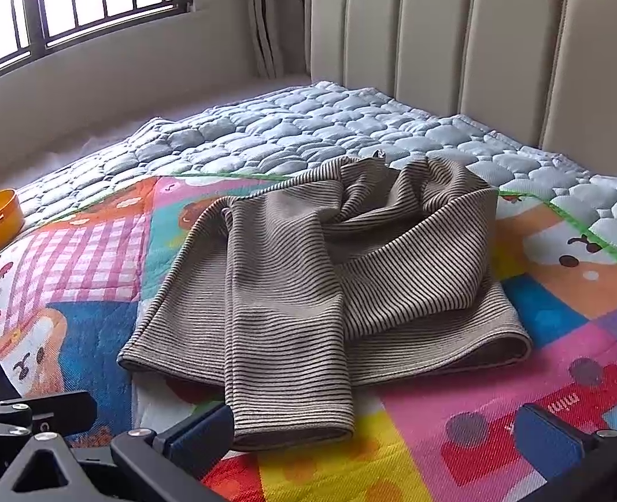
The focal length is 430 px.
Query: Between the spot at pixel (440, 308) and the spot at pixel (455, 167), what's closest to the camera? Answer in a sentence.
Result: That would be the spot at pixel (440, 308).
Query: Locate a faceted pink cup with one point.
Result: I don't see the faceted pink cup anywhere in the frame.
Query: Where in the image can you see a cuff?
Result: (293, 427)
